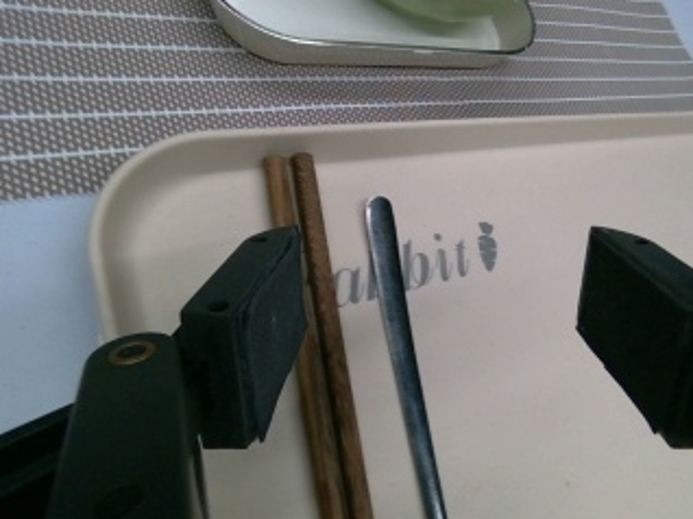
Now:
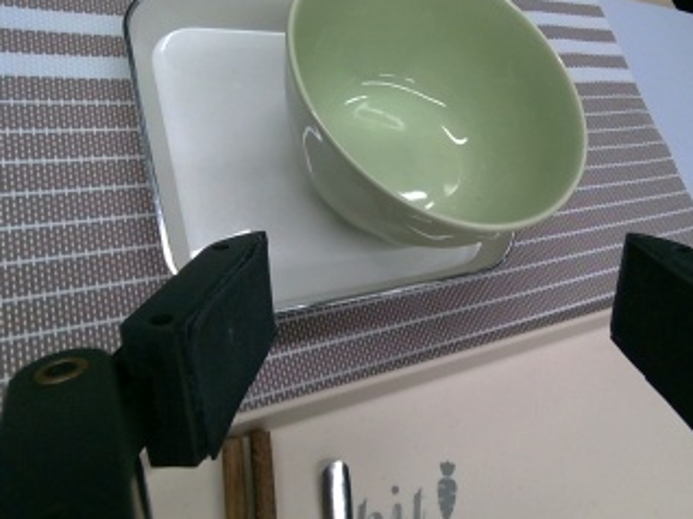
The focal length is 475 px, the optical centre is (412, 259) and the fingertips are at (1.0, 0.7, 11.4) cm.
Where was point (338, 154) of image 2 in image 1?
out of view
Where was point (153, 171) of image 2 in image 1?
out of view
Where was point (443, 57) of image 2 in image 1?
out of view
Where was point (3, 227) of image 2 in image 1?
out of view
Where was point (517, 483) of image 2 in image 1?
[553, 252]
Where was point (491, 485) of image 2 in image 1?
[528, 249]
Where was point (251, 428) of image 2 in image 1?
[295, 151]
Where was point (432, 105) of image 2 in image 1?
out of view
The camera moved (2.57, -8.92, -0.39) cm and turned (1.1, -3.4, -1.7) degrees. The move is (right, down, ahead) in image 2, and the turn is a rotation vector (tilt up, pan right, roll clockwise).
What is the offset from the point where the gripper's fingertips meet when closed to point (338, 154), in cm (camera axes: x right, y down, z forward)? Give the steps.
Match in image 1: out of view, so can't triangulate
Estimated depth ≈ 14.2 cm
Right of the camera = (x − centre x) × depth / focal length = (338 − 412) × 14.2 / 475 = -2.2 cm
Down from the camera = (y − centre y) × depth / focal length = (154 − 259) × 14.2 / 475 = -3.1 cm
From the fingertips = (right, down, depth) − fingertips = (-2.2, -3.1, 14.2) − (1.0, 0.7, 11.4) = (-3.2, -3.8, 2.8) cm
Between the fingers? no
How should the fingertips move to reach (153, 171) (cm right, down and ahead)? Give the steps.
Match in image 1: out of view, so can't triangulate
Estimated depth ≈ 16.7 cm
Right of the camera = (x − centre x) × depth / focal length = (153 − 412) × 16.7 / 475 = -9.1 cm
Down from the camera = (y − centre y) × depth / focal length = (171 − 259) × 16.7 / 475 = -3.1 cm
From the fingertips = (right, down, depth) − fingertips = (-9.1, -3.1, 16.7) − (1.0, 0.7, 11.4) = (-10.1, -3.8, 5.3) cm
Between the fingers? no
